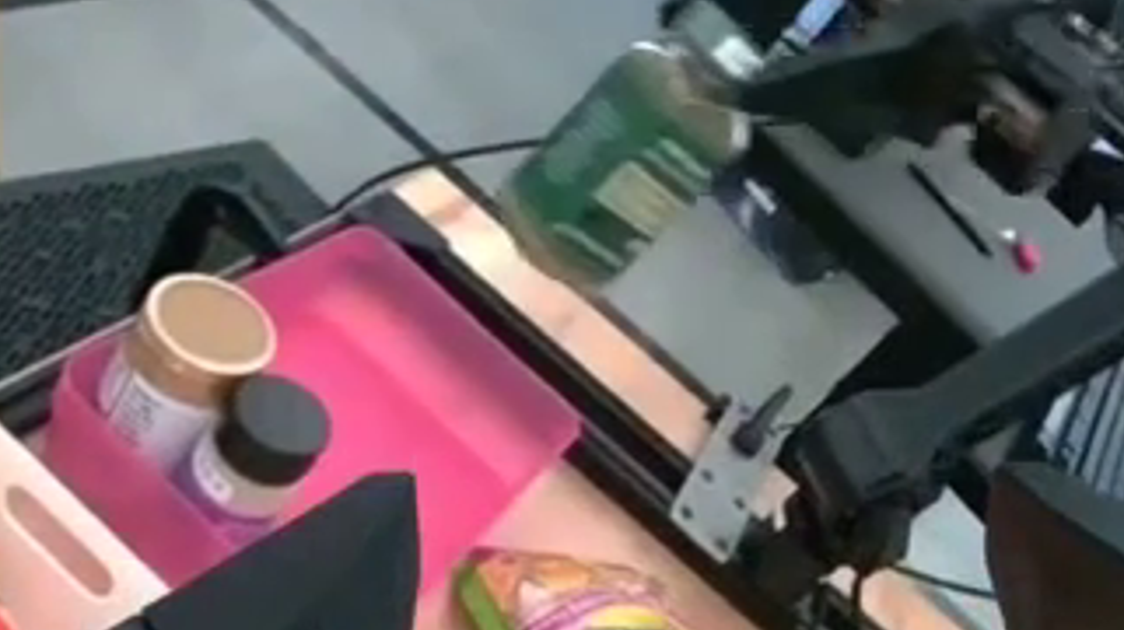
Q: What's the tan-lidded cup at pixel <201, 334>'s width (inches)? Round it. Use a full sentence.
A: The width across the tan-lidded cup at pixel <201, 334> works out to 2 in.
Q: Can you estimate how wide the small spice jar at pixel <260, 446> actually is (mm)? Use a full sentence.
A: Measured across, the small spice jar at pixel <260, 446> comes to 42 mm.
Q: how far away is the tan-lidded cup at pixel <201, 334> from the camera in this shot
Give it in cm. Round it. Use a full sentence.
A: The estimated depth of the tan-lidded cup at pixel <201, 334> from the camera is 49 cm.
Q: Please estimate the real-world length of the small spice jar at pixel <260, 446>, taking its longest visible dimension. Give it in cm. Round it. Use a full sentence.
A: The true length of the small spice jar at pixel <260, 446>, not its pixel size, is 6 cm.
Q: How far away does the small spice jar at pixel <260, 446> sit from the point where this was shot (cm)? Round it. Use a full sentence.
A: The range from the camera to the small spice jar at pixel <260, 446> is 46 cm.
